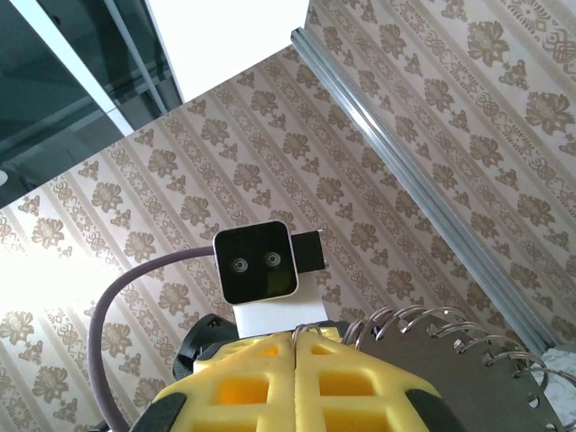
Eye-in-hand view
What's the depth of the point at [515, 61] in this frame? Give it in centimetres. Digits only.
49.9

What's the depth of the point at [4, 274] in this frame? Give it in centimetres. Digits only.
72.8

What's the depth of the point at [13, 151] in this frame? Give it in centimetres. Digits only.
273.1

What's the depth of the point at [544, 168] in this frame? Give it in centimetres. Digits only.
55.8

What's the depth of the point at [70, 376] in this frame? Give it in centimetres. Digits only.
70.4

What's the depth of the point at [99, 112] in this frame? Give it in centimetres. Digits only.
294.1

